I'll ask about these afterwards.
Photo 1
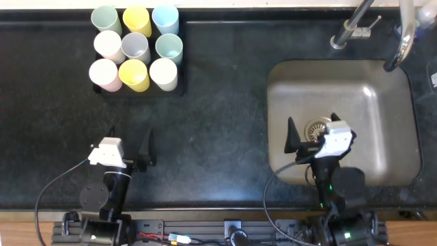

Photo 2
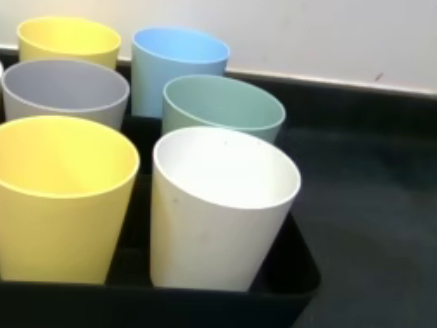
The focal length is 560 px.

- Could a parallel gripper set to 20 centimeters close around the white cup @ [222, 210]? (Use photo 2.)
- yes
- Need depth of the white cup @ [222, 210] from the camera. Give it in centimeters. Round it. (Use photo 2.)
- 26 centimeters
